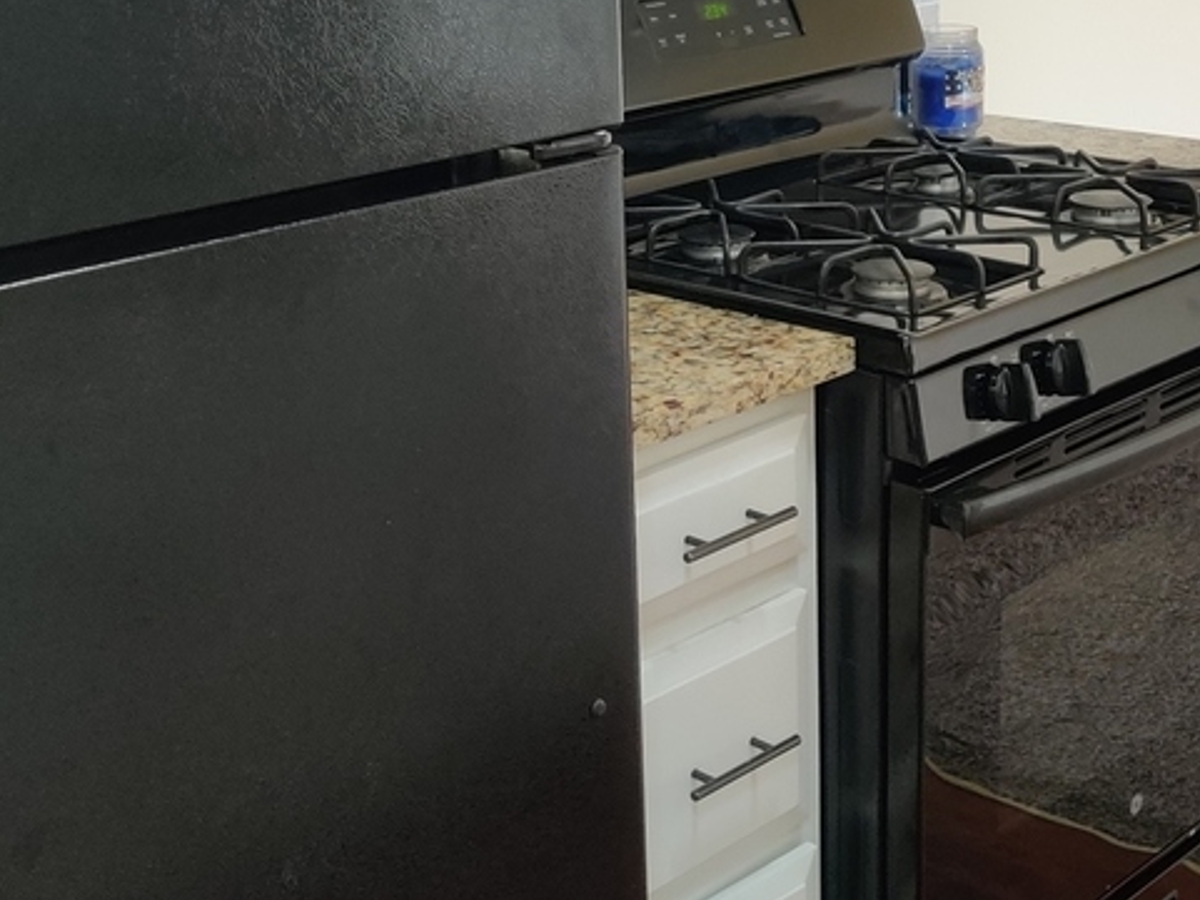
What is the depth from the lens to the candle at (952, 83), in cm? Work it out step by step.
Edge pixels: (947, 25), (947, 139)
Physical size across the line of sight ~ 15.1 cm
Size in pixels = 139 - 25 = 114 px
Focal length ~ 2100 px
Distance from the camera = focal length * physical size / size in pixels = 2100 * 15.1 / 114 = 278.2 cm
